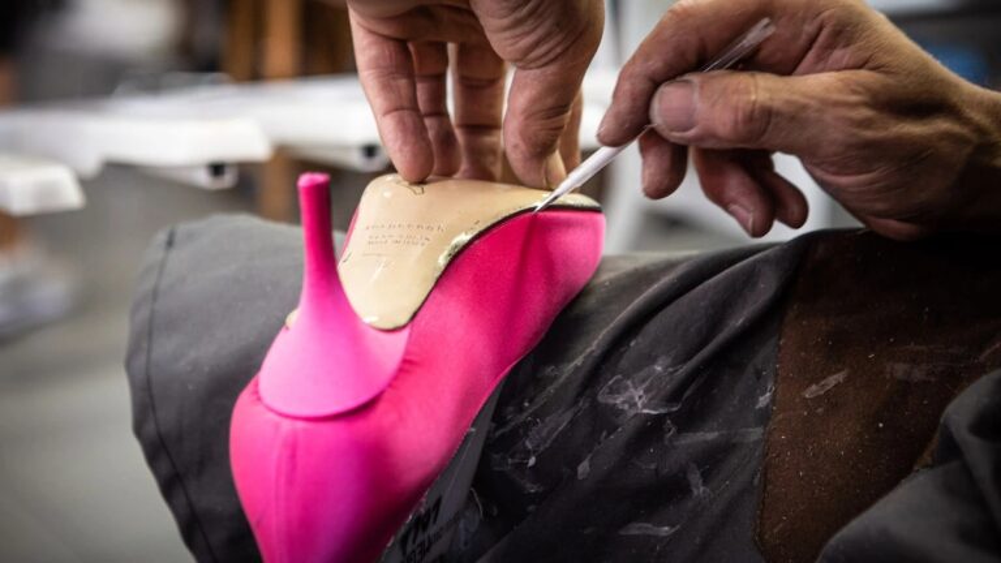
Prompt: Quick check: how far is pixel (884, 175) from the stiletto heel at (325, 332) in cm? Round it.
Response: ~22 centimetres

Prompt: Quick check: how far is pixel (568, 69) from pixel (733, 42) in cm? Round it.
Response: ~6 centimetres

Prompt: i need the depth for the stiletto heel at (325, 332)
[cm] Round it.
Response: ~43 centimetres

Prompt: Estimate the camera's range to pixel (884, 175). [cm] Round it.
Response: ~49 centimetres

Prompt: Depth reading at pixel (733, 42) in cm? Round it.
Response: ~50 centimetres

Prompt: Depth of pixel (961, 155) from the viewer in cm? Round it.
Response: ~50 centimetres

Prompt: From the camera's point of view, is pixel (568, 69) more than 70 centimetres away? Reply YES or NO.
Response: NO

